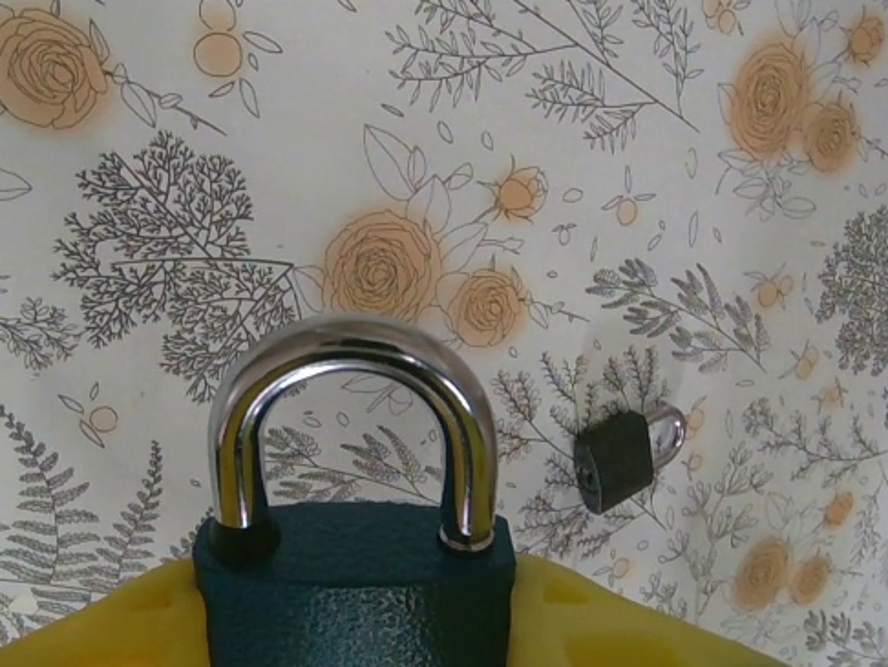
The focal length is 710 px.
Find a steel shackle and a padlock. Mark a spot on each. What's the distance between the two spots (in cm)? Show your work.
Steel shackle: pixel (318, 346), depth ≈ 7.4 cm
Padlock: pixel (359, 616), depth ≈ 7.6 cm
Difference across the image ≈ 2.9 cm
Depth difference = 7.6 − 7.4 = 0.2 cm
Total distance = √(difference across the image² + depth difference²) = √(2.9² + 0.2²) = 2.9 cm
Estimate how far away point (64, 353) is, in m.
0.188
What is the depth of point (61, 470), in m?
0.194
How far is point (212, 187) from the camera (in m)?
0.193
